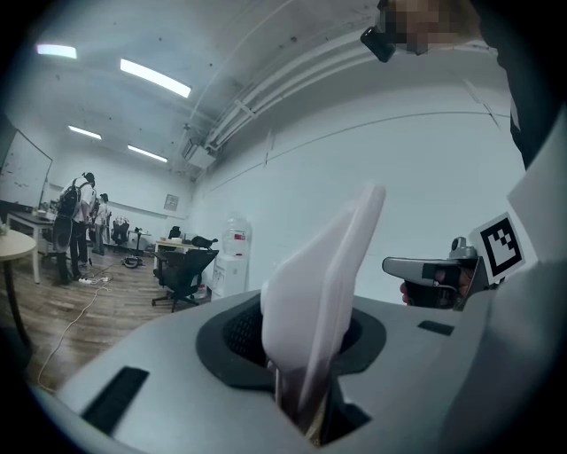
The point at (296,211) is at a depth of 4ft.
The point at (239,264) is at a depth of 5ft.
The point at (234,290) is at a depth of 4ft.
